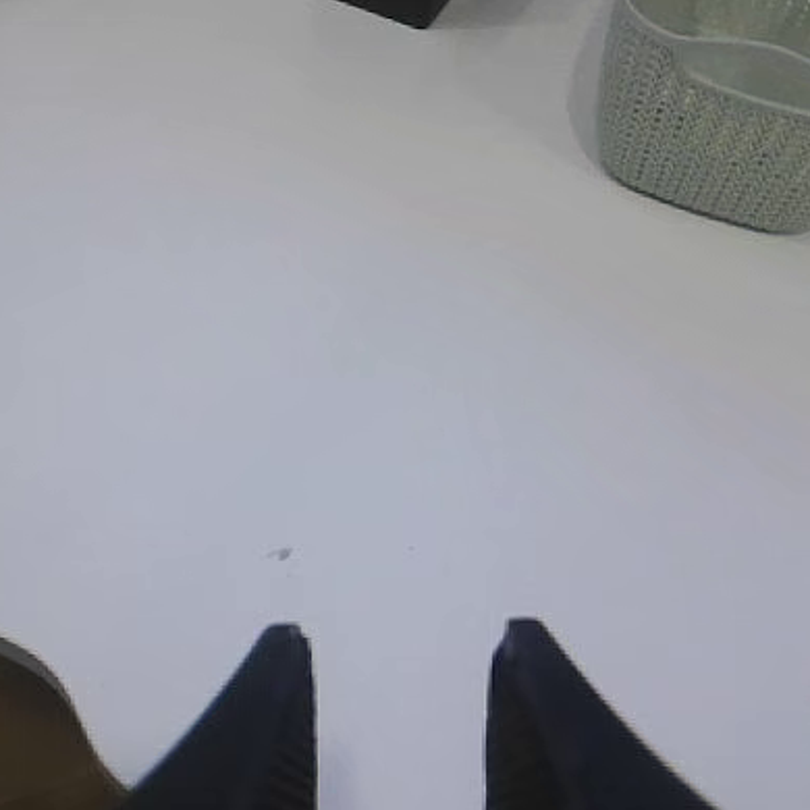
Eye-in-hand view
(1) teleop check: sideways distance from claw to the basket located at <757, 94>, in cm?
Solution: 16.9 to the right
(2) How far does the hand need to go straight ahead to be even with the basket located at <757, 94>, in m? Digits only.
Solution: 0.379
